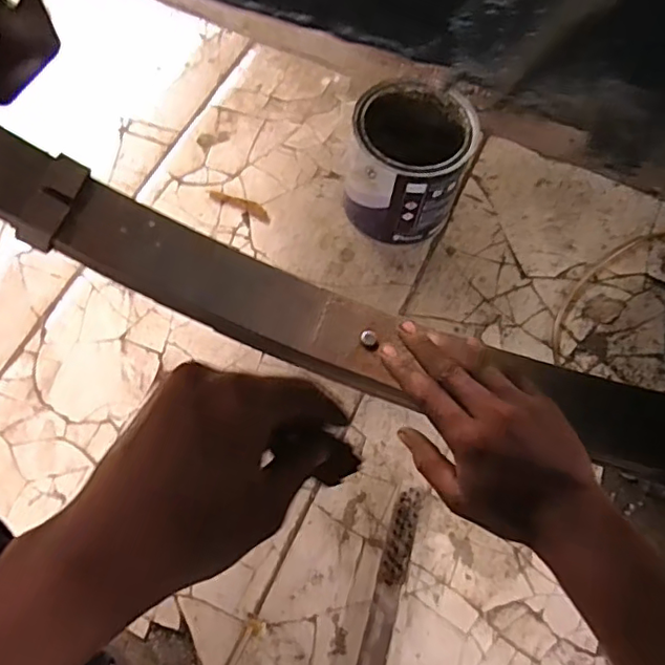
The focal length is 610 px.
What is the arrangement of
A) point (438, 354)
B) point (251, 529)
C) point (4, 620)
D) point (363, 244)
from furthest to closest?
point (363, 244)
point (438, 354)
point (251, 529)
point (4, 620)

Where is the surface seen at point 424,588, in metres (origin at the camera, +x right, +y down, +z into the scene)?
(0.098, 0.274, 0.646)

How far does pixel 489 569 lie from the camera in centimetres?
66.2

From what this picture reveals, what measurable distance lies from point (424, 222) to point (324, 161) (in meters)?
0.180

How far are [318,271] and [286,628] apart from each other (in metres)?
0.419

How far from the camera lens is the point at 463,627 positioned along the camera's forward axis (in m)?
0.631

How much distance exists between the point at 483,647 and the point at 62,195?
585 mm

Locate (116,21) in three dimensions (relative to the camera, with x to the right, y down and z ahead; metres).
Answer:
(-0.309, -0.446, 0.868)

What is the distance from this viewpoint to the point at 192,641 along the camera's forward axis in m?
0.620

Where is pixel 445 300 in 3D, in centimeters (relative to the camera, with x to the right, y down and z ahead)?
(14.6, -4.1, 78.2)

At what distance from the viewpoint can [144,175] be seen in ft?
2.752

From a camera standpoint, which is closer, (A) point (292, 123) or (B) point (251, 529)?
(B) point (251, 529)

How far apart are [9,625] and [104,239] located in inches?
12.30

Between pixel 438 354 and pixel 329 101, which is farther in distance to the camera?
pixel 329 101

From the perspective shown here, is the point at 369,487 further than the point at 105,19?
No

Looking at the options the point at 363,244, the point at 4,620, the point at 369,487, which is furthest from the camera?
the point at 363,244

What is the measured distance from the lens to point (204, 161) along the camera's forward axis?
2.769ft

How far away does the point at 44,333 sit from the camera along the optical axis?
2.424 ft

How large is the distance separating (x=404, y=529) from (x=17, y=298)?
0.539 m

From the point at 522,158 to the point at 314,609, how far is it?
2.120 feet

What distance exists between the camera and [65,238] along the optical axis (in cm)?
45.8

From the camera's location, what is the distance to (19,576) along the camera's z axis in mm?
228

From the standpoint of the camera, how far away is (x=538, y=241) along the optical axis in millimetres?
807
